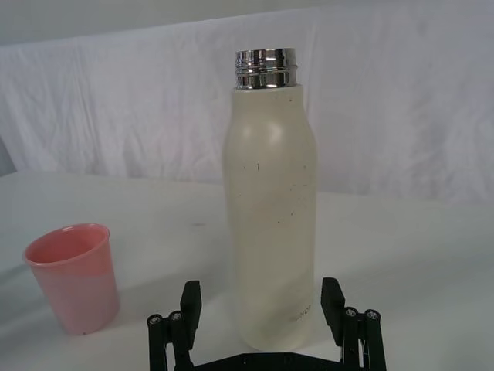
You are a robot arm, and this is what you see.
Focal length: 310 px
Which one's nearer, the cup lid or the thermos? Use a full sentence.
From the camera's viewpoint, the closer of the cup lid and the thermos is the thermos.
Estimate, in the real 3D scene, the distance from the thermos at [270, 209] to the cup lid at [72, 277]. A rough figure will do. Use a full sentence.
The estimated distance from the cup lid to the thermos is 18 centimetres.
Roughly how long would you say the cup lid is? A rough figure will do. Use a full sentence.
At its longest, the cup lid measures roughly 10 centimetres.
